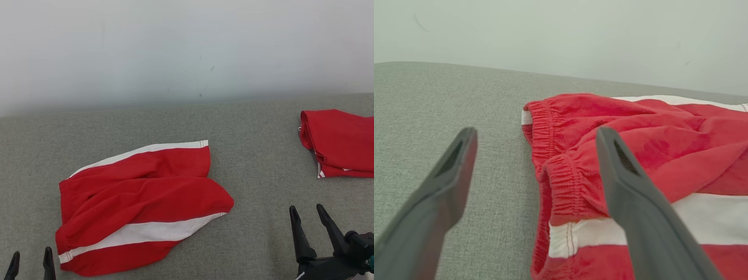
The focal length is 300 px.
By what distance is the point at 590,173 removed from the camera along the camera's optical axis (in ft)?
0.539

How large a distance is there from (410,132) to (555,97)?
0.142m

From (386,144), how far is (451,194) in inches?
8.60

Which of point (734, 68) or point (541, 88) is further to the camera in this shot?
point (734, 68)

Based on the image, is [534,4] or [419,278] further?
[534,4]

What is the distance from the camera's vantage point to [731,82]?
64.7 cm

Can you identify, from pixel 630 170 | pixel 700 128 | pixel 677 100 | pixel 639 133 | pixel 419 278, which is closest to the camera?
pixel 419 278

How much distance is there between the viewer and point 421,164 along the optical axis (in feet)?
0.783

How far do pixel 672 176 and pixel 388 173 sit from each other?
0.208 m

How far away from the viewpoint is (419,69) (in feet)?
1.307

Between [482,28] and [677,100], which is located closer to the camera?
[677,100]

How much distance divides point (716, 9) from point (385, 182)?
0.612m

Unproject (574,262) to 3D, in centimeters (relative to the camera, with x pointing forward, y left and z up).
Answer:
(16.6, -0.6, -6.4)

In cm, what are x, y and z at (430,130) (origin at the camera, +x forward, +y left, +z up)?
(27.8, 12.6, 0.9)

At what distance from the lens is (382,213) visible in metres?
0.200

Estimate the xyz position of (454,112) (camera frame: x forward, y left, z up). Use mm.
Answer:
(305, 114, 28)

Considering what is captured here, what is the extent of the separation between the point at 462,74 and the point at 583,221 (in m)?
0.306

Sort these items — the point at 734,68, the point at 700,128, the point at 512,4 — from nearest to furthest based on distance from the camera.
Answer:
the point at 700,128
the point at 512,4
the point at 734,68

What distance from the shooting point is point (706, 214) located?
0.214m

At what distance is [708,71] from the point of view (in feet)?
2.068

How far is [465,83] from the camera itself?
0.369 metres

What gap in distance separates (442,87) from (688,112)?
0.280m

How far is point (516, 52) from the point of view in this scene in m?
0.582
